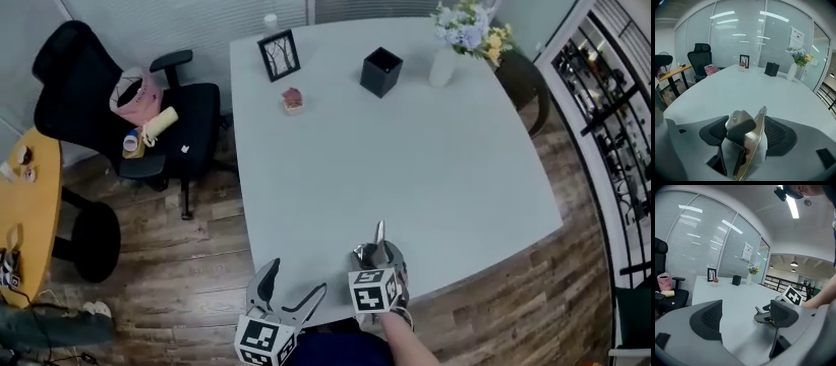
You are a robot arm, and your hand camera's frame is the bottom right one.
1. I want to know how far the clip seen at (763, 315) is from the camera. Report lengths in metres. No need to be exact.
0.18 m
2. How far is pixel (781, 247) from me, looking through this camera, in metres? No need to be exact.
2.00 m
3. Is pixel (708, 278) in front of pixel (729, 259), as seen from the camera?
yes
4. Which sits closer to the camera, pixel (753, 276) or pixel (733, 286), in this frame?
pixel (733, 286)
5. What depth does the camera see pixel (707, 279) at, in metres? No need to be exact.
0.53 m
6. camera to pixel (780, 250) distance pls
Report lengths in metres. No need to be exact.
2.03 m
7. Give the 3D distance separating the clip seen at (763, 315) and pixel (781, 247). Report lengths in metres. No need to be exact.
2.81 m
